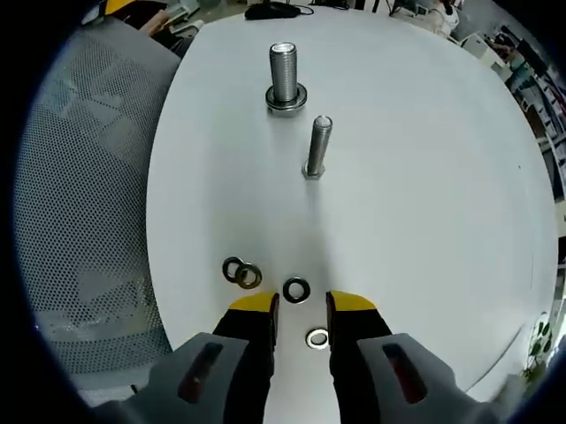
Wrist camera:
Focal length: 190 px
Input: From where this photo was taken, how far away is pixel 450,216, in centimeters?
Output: 13.4 centimeters
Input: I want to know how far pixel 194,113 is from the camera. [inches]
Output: 6.2 inches
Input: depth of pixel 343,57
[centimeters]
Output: 17.6 centimeters
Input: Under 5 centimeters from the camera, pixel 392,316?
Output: no
